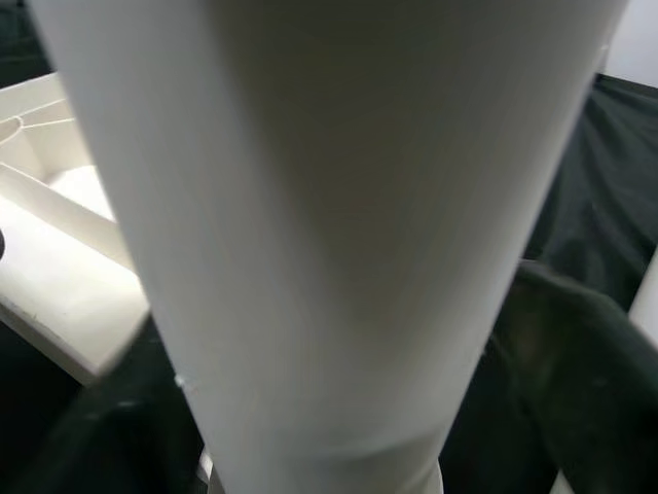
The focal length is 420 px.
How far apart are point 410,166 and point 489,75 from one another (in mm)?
11

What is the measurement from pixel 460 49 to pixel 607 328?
0.049 metres

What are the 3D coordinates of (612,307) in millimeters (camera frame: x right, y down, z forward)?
(47, 11, 70)

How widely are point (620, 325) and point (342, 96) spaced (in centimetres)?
5.5

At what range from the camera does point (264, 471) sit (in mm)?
62

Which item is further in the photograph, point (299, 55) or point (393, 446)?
point (393, 446)

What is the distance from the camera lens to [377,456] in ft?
0.197

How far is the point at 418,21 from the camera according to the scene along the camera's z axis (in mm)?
37

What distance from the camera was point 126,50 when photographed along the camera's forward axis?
1.72 inches

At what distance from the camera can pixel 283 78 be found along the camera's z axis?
0.039 m

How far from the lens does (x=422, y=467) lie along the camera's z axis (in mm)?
69

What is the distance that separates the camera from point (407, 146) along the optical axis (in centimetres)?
4.3

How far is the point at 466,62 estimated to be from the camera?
1.56 inches

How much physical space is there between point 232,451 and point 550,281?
0.057m

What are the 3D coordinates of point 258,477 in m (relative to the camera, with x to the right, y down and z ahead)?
(-0.011, 0.035, 0.063)

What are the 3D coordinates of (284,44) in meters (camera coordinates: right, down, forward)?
(-0.004, -0.018, 0.038)

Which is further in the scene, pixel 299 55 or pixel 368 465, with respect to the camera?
pixel 368 465

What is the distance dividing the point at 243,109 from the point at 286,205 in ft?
0.035

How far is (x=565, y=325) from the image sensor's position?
0.067 m
